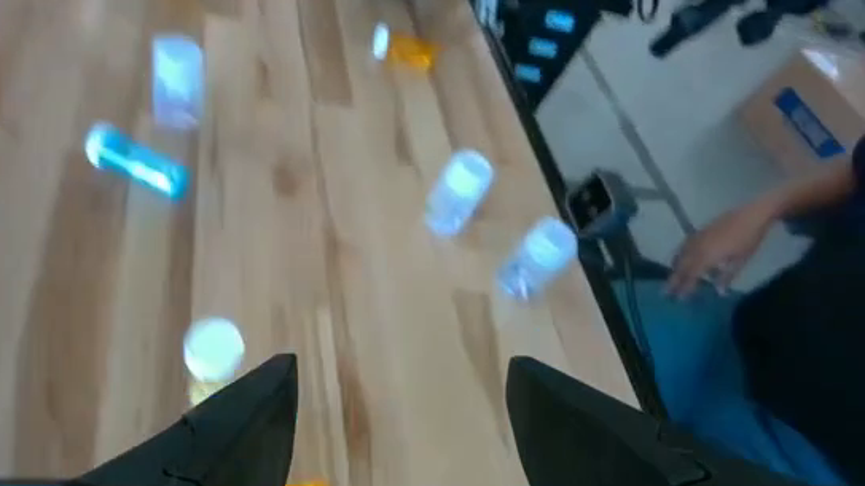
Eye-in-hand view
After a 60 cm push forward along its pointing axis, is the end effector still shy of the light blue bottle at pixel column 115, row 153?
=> no
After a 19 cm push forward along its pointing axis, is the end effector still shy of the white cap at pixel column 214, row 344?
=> no
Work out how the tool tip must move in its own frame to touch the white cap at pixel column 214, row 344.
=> It's 8.1 cm to the left, 5.1 cm down and 12.1 cm forward in the gripper's frame.
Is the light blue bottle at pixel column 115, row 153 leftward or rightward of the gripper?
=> The light blue bottle at pixel column 115, row 153? left.
